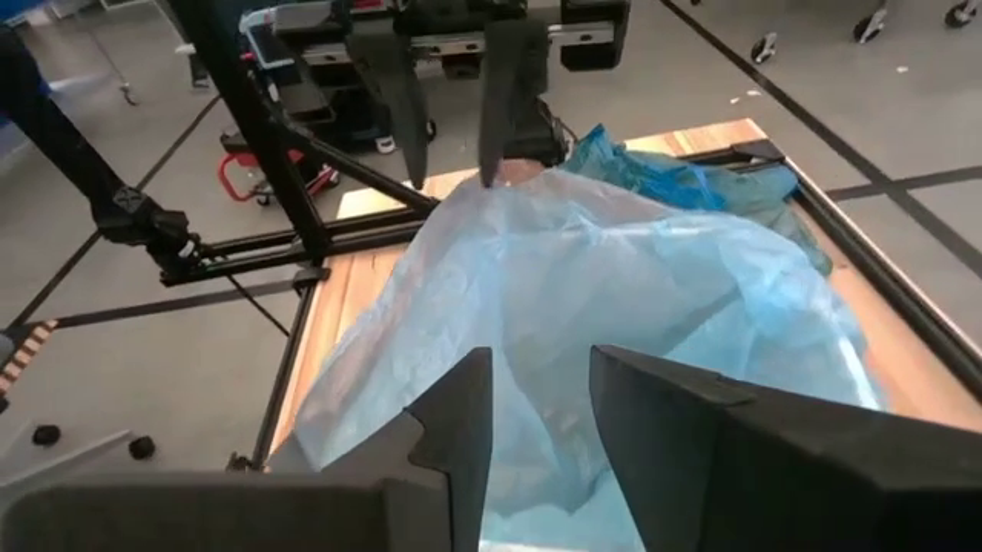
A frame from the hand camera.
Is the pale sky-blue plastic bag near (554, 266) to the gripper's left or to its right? Right.
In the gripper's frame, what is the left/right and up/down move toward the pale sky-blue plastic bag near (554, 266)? 25 mm right and 39 mm down.
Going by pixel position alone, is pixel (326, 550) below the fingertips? Yes.
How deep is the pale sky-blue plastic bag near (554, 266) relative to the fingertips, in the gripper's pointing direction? Around 179 mm.
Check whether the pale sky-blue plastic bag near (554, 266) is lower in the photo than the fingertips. No.
